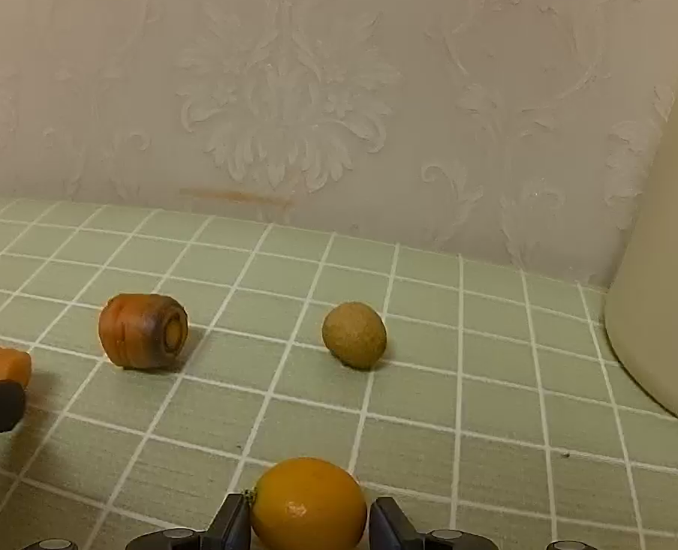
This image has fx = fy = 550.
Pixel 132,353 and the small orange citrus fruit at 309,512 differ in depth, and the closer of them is the small orange citrus fruit at 309,512.
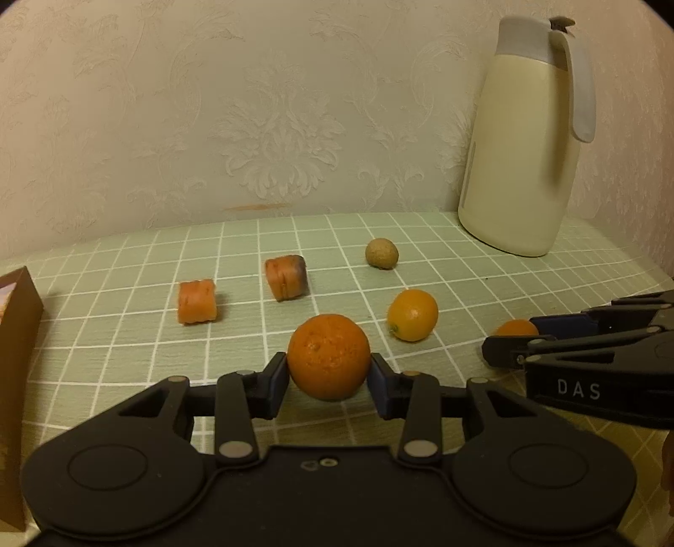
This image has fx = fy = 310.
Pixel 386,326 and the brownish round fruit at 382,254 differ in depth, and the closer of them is pixel 386,326.
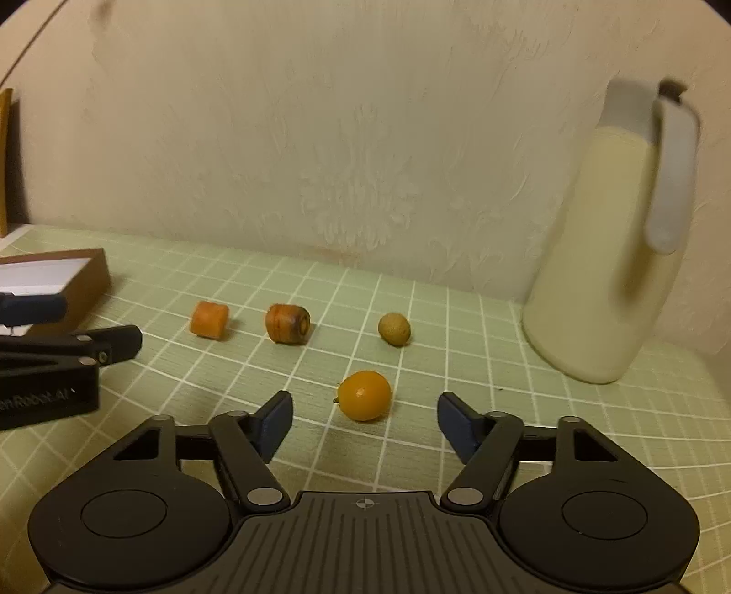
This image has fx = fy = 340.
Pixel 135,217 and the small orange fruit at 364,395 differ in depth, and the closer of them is the small orange fruit at 364,395.
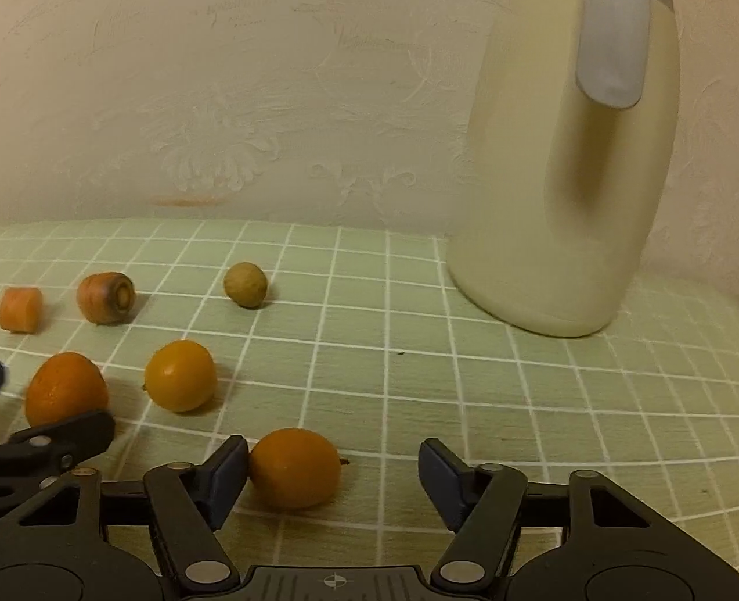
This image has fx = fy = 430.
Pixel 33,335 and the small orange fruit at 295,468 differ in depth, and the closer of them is the small orange fruit at 295,468.
